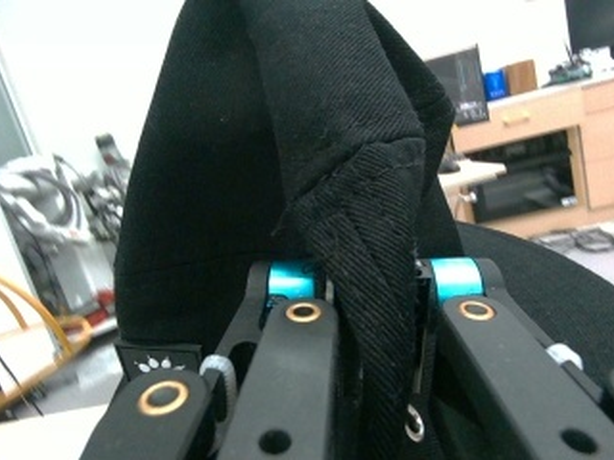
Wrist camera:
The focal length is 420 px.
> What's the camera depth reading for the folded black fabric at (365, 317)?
The depth is 0.08 meters.
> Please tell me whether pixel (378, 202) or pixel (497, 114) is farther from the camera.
Pixel (497, 114) is the more distant one.
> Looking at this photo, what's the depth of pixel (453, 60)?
The camera is 1.73 meters from pixel (453, 60).
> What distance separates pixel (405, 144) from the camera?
0.08 meters or so.
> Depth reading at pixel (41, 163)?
Approximately 2.49 meters.
